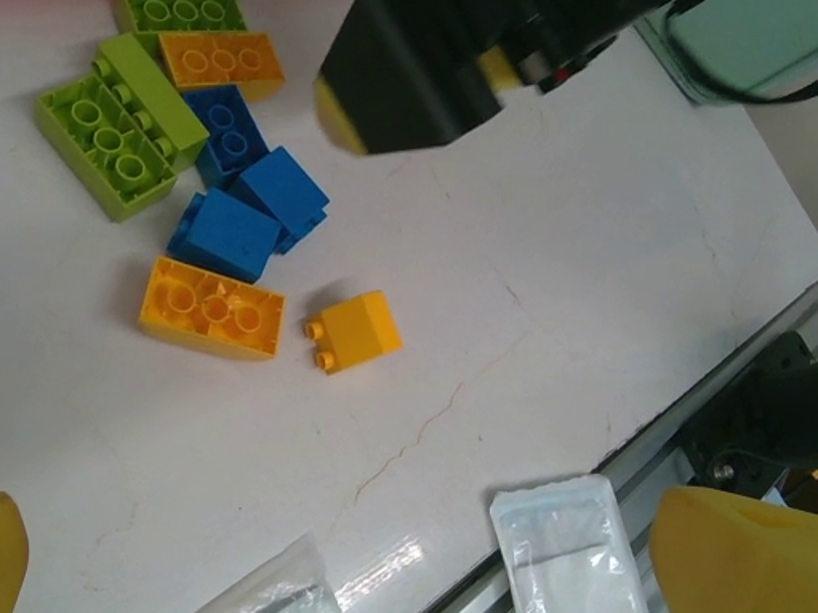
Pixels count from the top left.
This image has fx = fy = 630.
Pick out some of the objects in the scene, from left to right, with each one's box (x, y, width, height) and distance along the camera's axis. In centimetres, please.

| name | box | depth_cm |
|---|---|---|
| green toy block | [35, 75, 141, 146] | 29.5 |
| green toy block | [93, 34, 115, 139] | 29.2 |
| orange toy block | [139, 256, 146, 104] | 28.2 |
| orange toy block | [158, 32, 127, 69] | 34.4 |
| blue toy block | [168, 189, 112, 94] | 28.7 |
| blue toy block | [182, 85, 87, 102] | 32.1 |
| blue toy block | [229, 147, 101, 107] | 30.9 |
| orange toy block | [304, 291, 98, 84] | 30.9 |

